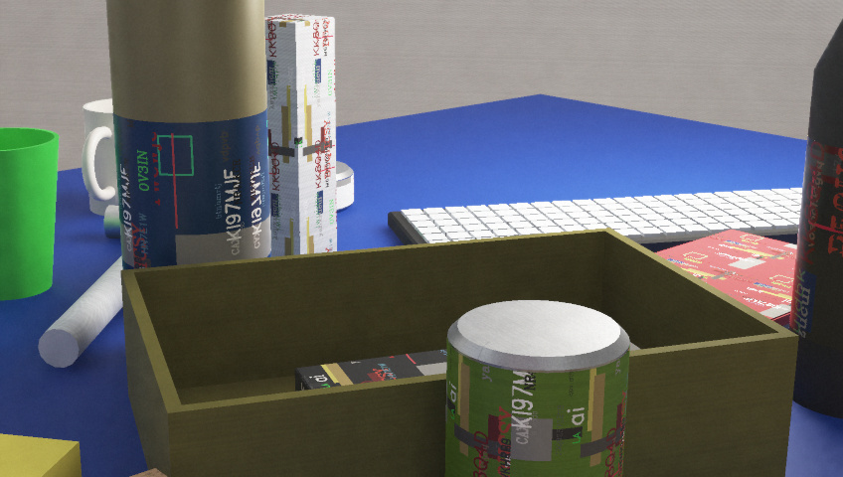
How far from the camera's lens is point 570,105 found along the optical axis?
161.8 cm

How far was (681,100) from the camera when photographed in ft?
11.868

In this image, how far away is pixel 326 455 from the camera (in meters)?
0.533

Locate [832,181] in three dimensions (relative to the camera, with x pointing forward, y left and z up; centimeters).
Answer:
(66.0, -21.8, 3.0)

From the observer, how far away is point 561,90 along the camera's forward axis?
143.71 inches

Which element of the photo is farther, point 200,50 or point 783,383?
point 200,50

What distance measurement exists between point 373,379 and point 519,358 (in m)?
0.171

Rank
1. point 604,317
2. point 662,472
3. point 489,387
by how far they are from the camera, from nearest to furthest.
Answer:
point 489,387 < point 604,317 < point 662,472

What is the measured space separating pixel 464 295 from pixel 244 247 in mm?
137

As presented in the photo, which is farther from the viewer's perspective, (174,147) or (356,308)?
(356,308)

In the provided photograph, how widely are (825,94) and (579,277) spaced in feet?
0.632

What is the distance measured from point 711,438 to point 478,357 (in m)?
0.172

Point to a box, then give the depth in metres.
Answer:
(301, 133), 0.857 metres

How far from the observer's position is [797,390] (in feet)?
2.305

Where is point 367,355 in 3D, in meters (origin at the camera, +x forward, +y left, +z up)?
(0.742, 0.032, -0.070)

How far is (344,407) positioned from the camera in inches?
20.86

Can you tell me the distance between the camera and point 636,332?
74.2cm

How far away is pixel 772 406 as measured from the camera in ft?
1.979
